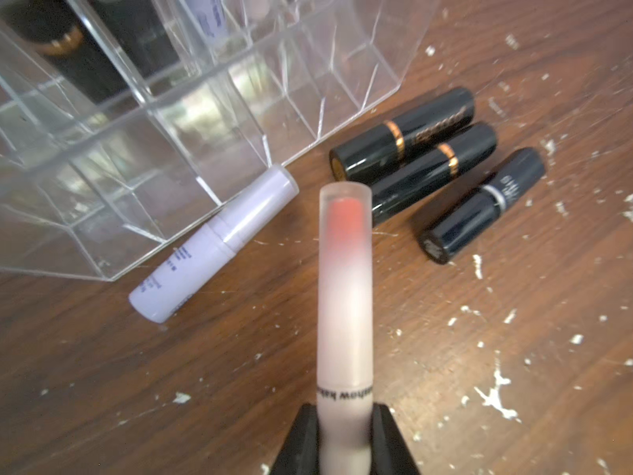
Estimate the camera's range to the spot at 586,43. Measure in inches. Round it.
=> 7 in.
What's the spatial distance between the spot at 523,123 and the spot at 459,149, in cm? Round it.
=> 7 cm.
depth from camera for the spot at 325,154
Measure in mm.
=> 148 mm.
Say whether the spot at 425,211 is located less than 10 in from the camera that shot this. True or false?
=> True.
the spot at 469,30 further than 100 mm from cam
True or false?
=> True.
